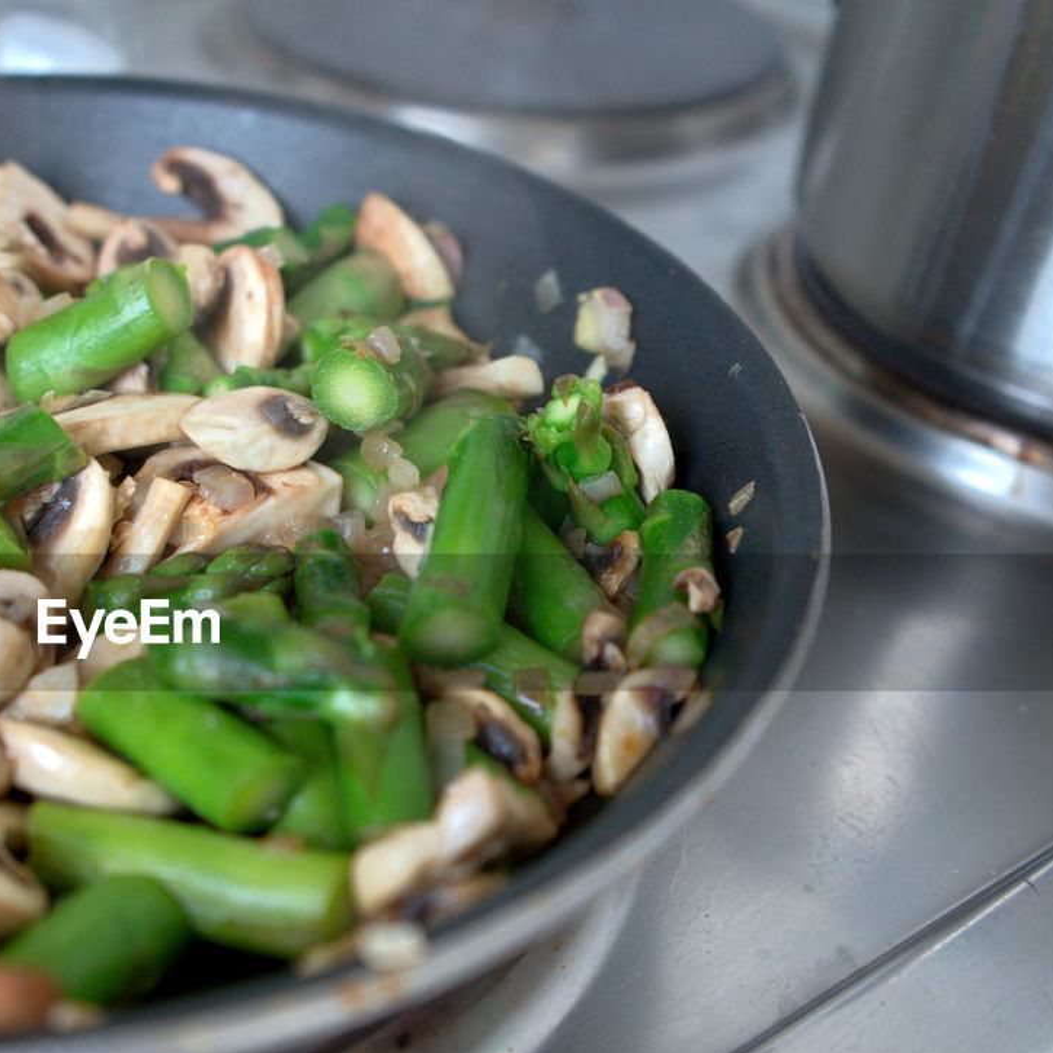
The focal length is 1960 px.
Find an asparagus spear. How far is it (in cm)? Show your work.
Pixel: (198, 876)
Endpoints: (26, 826), (351, 917)
Apparent size = √((351 − 26)² + (917 − 826)²) = 337 px
Physical size ≈ 5.1 cm
Distance from the camera = focal length × physical size ÷ apparent size = 1960 × 5.1 ÷ 337 = 29.7 cm
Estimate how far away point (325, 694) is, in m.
0.311
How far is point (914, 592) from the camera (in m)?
0.419
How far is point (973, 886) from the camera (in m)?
0.352
